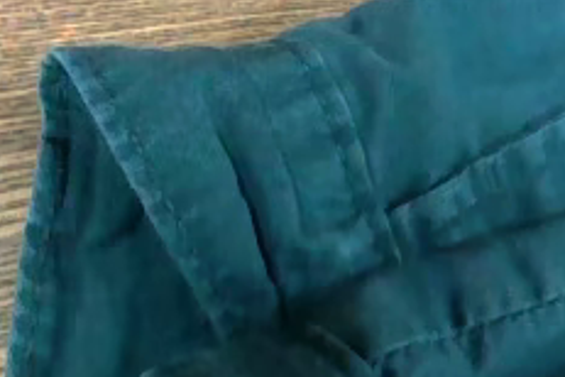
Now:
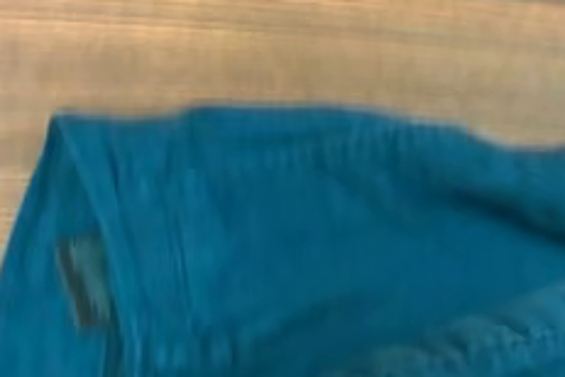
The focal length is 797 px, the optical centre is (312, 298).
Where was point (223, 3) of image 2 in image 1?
out of view
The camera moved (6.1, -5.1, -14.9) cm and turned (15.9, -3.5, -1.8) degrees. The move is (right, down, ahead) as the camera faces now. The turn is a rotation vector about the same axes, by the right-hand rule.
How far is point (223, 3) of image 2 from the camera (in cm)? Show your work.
Match in image 1: out of view, so can't triangulate
Estimated depth ≈ 34.4 cm
